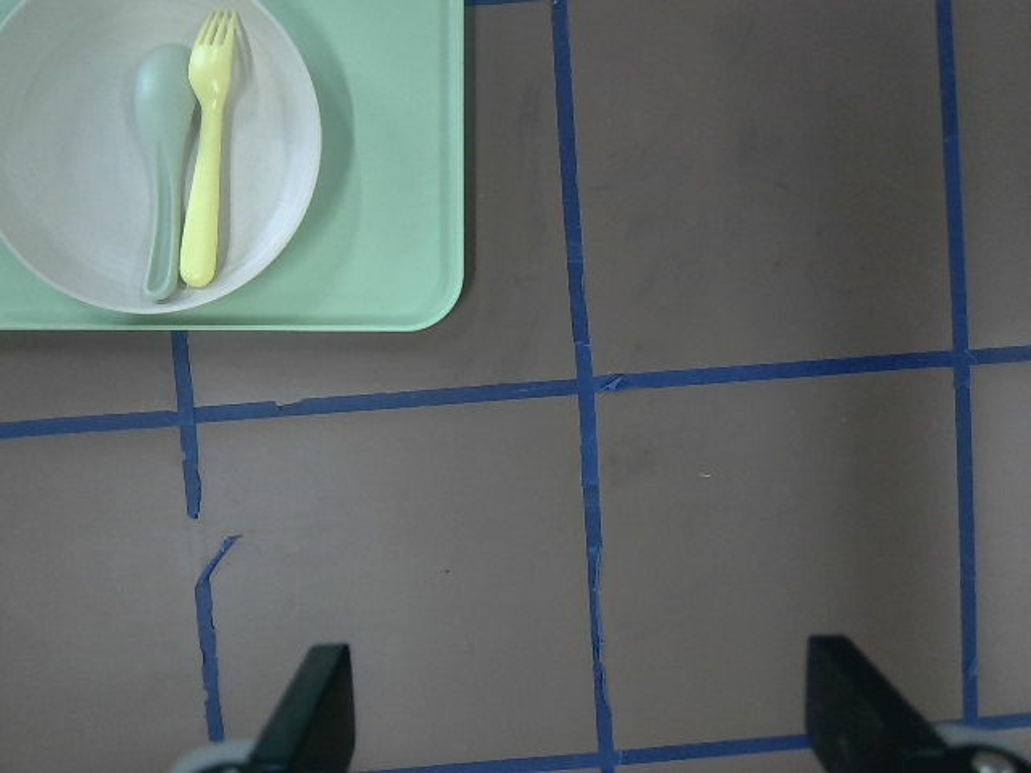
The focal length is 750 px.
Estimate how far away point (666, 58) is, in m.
0.46
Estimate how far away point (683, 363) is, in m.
0.47
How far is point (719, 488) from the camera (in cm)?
47.7
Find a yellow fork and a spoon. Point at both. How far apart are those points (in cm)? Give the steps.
Yellow fork: at (213, 49), depth ≈ 42.7 cm
Spoon: at (166, 103), depth ≈ 43.9 cm
Gap in the image plane ≈ 4.2 cm
Depth gap = 43.9 - 42.7 = 1.2 cm
Total distance = √(gap in the image plane² + depth gap²) = √(4.2² + 1.2²) = 4.4 cm
